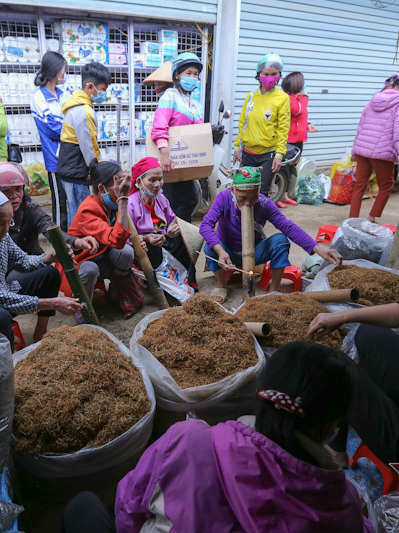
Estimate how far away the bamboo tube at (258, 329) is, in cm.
223.6
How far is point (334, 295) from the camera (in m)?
2.52
